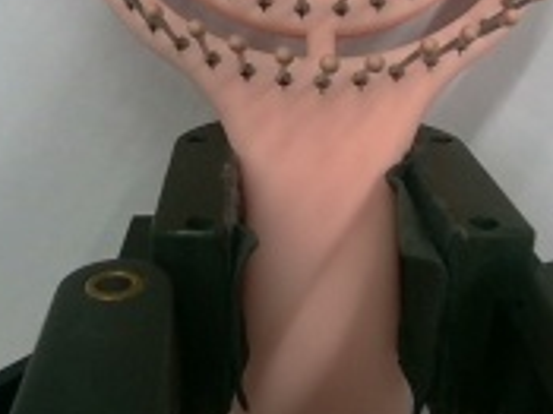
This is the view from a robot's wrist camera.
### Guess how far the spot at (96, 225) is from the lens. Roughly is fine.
About 12 centimeters.

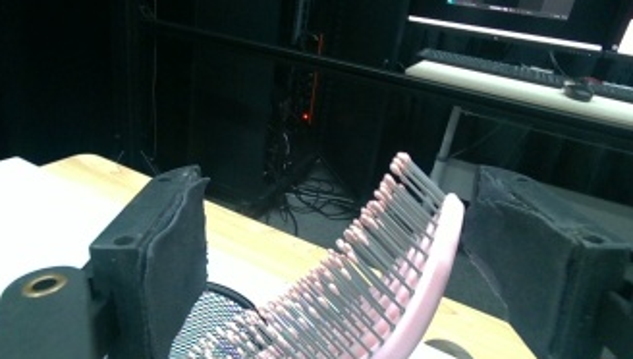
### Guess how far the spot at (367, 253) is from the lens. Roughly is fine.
About 10 centimeters.

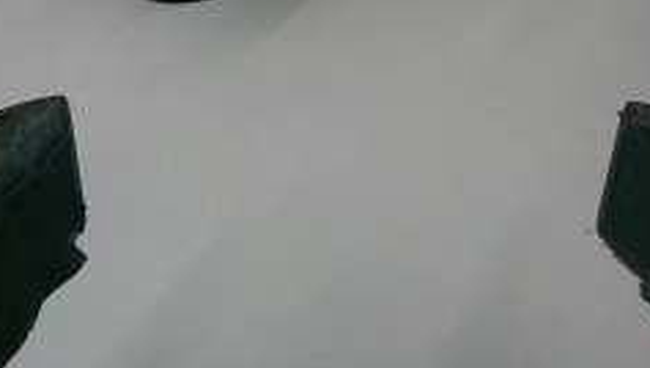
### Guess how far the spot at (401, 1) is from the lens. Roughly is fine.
About 29 centimeters.

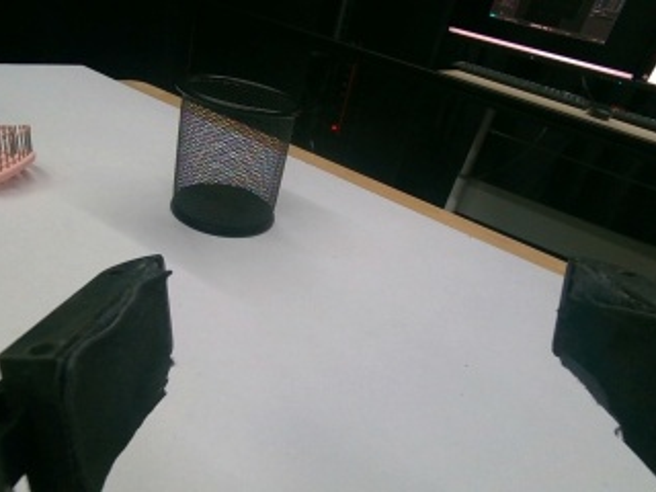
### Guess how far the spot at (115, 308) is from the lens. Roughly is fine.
About 7 centimeters.

